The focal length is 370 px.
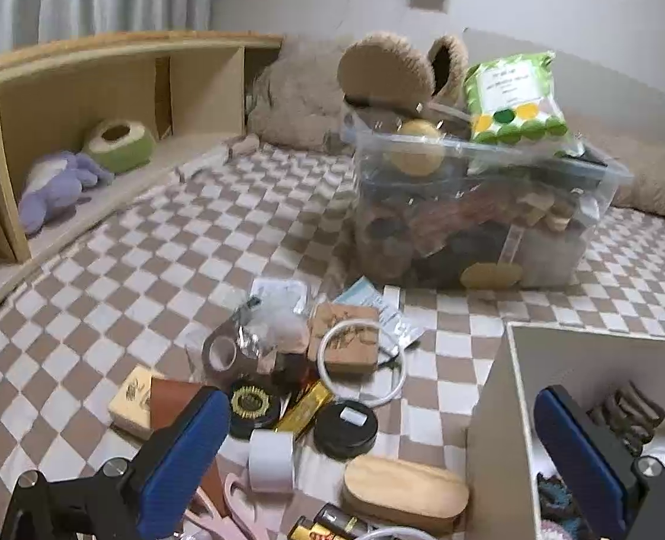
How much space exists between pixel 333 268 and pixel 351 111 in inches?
7.83

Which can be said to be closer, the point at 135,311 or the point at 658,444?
the point at 658,444

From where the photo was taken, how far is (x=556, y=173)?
14.00 inches

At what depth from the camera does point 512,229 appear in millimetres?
410

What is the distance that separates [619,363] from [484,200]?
0.240 m

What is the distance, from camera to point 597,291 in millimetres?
446

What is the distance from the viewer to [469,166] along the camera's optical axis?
0.363 meters

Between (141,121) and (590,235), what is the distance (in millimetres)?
1060

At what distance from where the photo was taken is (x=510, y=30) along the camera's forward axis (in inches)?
34.70

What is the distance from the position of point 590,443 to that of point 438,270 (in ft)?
1.300

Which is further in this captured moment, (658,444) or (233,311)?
(233,311)

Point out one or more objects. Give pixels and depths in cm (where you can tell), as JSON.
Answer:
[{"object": "black round tin", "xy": [345, 430], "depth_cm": 26.0}, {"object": "full clear plastic bin", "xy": [472, 211]}, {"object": "wooden shelf", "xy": [86, 104]}, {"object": "white open box", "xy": [501, 412], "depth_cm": 18.7}, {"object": "wooden oval case", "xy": [406, 492], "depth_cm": 20.5}, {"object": "white tape roll", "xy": [271, 463], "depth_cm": 20.6}]

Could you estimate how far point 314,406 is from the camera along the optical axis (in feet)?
0.925

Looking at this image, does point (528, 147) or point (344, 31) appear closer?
point (528, 147)

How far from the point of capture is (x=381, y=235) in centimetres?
43.2

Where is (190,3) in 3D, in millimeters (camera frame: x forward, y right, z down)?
(919, -511, -892)

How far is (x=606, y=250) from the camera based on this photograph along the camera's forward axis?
552mm

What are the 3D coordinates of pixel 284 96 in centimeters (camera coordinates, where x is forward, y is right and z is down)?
(88.3, -13.6, -45.7)
